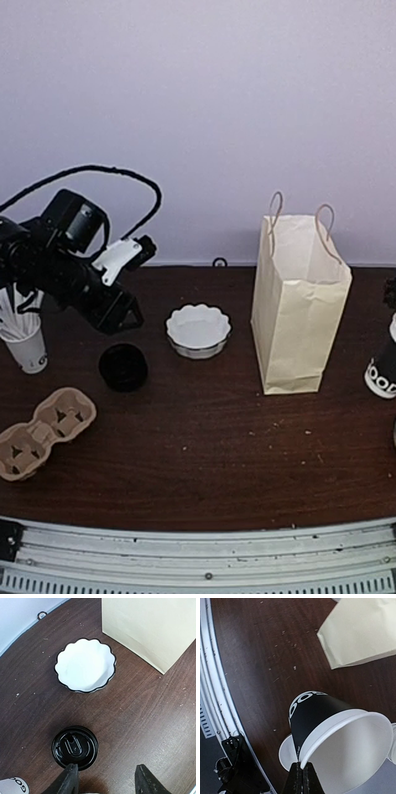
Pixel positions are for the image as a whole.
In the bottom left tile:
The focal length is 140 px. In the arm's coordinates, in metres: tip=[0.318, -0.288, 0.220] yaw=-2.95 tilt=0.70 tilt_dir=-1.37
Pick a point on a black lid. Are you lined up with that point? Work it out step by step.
Black lid: at (74, 747)
Where the gripper would land if lowered vertically: (107, 749)
Offset right in the picture: about -0.064 m
Offset up in the picture: about 0.005 m
Picture right, in the arm's axes = (cos(yaw), sin(yaw)) = (cos(-2.95), sin(-2.95)) = (-0.982, -0.190)
Picture up, in the arm's axes = (-sin(yaw), cos(yaw)) = (0.190, -0.982)
Move = offset right * picture right + offset up * picture up = -0.064 * (-0.982, -0.190) + 0.005 * (0.190, -0.982) = (0.064, 0.007) m
Target = tip + move = (0.318, -0.288) + (0.064, 0.007) = (0.382, -0.281) m
Length of the move = sqrt(0.064^2 + 0.007^2) = 0.064 m
Lined up (within 0.02 m)? 0.064 >= 0.02, so no
